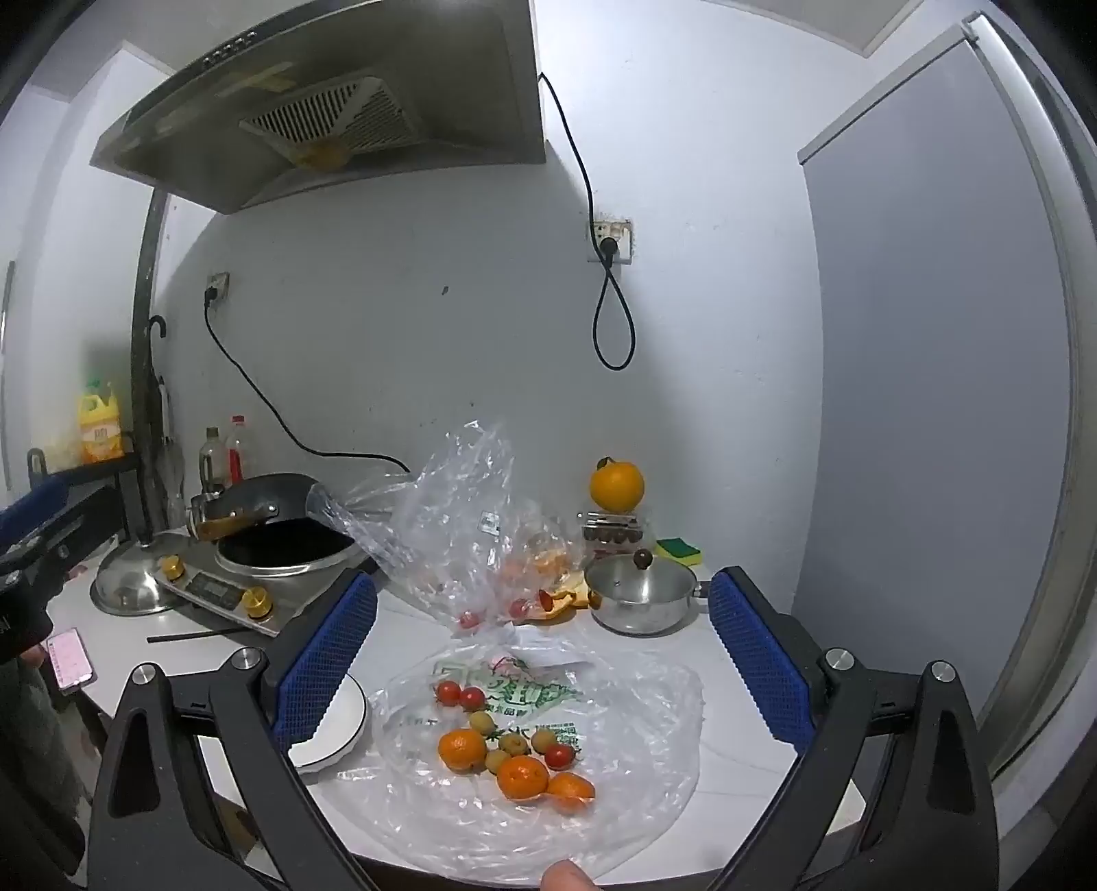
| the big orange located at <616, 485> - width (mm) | 96 |
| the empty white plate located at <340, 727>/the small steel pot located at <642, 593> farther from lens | small steel pot |
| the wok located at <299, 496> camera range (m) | 0.649 |
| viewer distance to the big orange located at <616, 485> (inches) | 27.7 |
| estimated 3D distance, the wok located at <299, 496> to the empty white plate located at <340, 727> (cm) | 44.1 |
